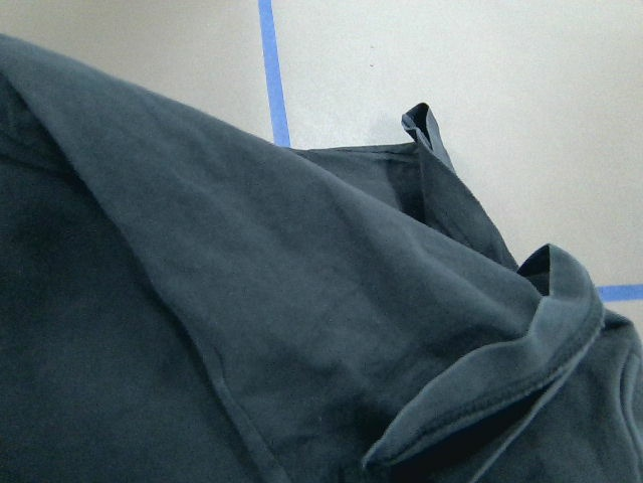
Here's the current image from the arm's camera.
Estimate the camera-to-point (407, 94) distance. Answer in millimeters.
386
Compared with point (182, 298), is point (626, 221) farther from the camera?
Yes.
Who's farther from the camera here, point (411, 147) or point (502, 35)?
point (502, 35)
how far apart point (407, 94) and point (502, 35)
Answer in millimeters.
147
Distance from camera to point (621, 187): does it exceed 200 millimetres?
Yes.
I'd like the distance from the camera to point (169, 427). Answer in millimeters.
217
